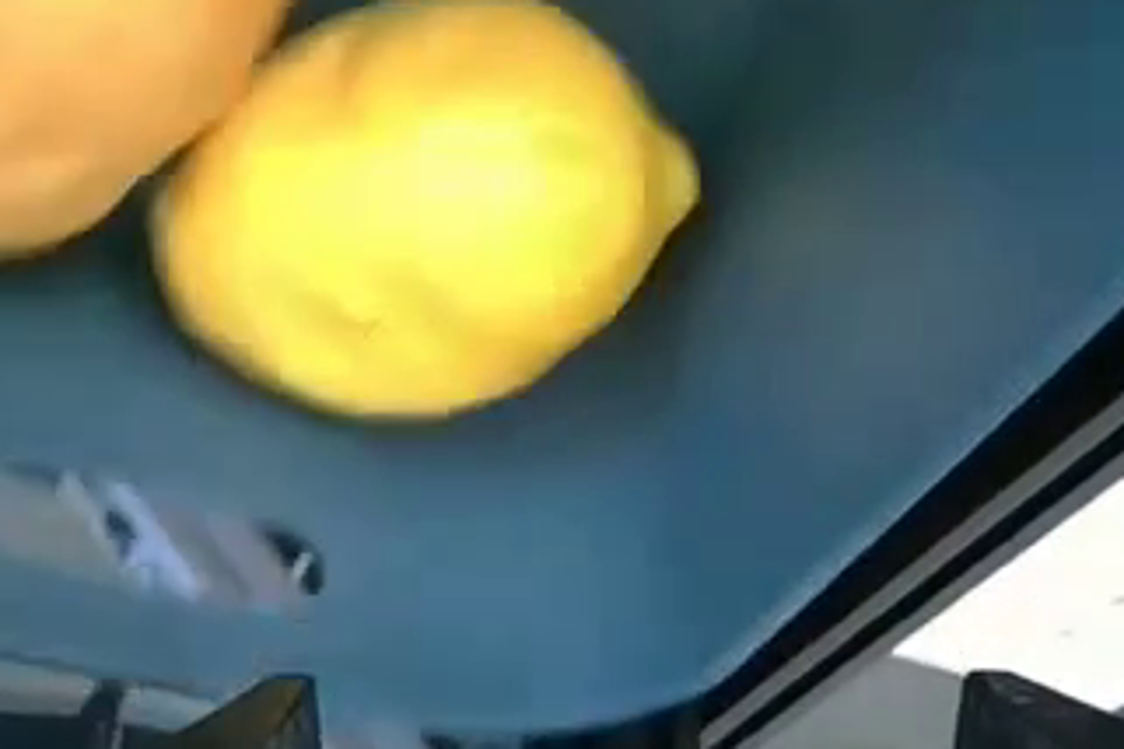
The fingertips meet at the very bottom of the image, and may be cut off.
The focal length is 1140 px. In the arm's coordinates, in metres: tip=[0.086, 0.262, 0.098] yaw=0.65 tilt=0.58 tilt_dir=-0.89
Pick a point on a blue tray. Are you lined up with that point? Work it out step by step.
Blue tray: at (817, 313)
Spot straight below the gripper: (626, 285)
Gap right in the image ≈ 0.025 m
Gap up in the image ≈ -0.002 m
Image right, in the arm's axes = (cos(yaw), sin(yaw)) = (cos(0.65), sin(0.65)) = (0.796, 0.605)
Image up, in the arm's axes = (-sin(yaw), cos(yaw)) = (-0.605, 0.796)
Move = gap right * image right + gap up * image up = 0.025 * (0.796, 0.605) + (-0.002) * (-0.605, 0.796) = (0.021, 0.014) m
Goal = tip + move = (0.086, 0.262) + (0.021, 0.014) = (0.107, 0.276) m
Distance to move = sqrt(0.021^2 + 0.014^2) = 0.025 m
Lined up (within 0.02 m)? 0.025 >= 0.02, so no
